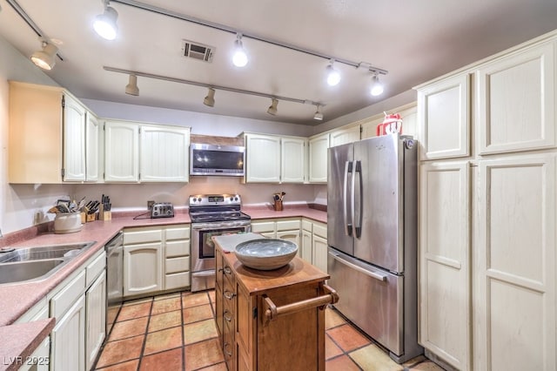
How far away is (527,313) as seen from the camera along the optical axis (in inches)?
48.7

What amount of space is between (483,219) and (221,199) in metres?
3.04

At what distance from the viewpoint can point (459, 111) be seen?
1.52 meters

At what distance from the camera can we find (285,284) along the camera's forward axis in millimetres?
1075

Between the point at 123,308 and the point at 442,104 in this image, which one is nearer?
the point at 442,104

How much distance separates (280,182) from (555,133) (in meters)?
2.91

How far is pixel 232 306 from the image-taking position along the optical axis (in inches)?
53.7

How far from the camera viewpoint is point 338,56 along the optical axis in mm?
1914

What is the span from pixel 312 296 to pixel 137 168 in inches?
110

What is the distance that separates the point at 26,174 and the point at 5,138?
0.93 feet

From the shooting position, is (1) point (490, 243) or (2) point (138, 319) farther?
(2) point (138, 319)

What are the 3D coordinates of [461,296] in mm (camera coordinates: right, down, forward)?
(1235, 748, 1509)

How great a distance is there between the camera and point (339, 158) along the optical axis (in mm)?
2328

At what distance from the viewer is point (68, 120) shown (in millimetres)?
1945

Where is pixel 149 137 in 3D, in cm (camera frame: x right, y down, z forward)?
(-171, -64, 296)

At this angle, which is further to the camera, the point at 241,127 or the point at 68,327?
the point at 241,127

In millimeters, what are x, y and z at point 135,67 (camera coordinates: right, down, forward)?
(-1343, -1106, 2100)

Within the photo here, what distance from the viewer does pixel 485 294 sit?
140 cm

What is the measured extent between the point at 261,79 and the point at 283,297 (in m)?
2.11

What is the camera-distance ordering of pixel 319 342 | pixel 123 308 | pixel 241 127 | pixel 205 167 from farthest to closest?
pixel 241 127 > pixel 205 167 > pixel 123 308 > pixel 319 342

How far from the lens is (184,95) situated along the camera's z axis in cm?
280

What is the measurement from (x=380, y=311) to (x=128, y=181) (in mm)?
3154

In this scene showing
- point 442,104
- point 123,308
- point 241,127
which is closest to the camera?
point 442,104
